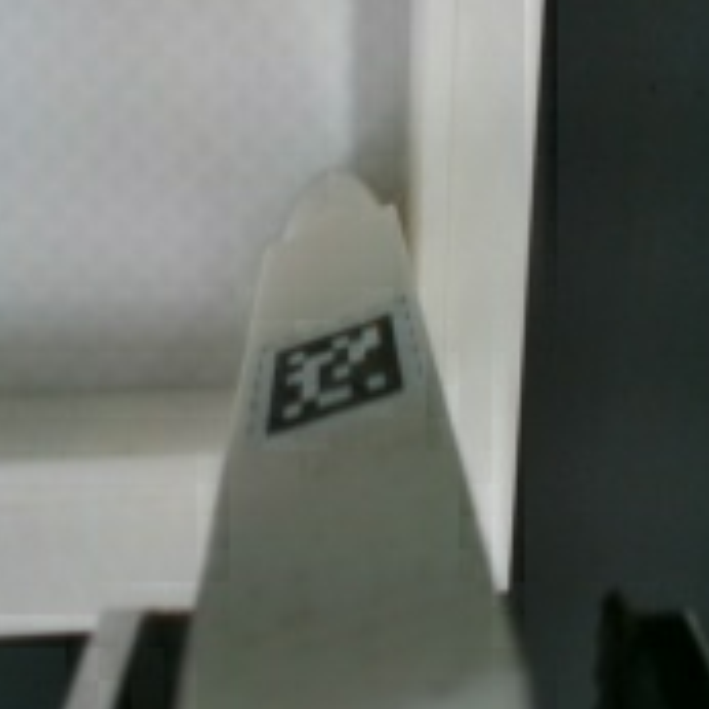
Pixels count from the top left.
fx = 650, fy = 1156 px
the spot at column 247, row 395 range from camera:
99mm.
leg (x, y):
column 346, row 559
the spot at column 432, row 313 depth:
162mm.
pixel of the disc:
Disc not found.
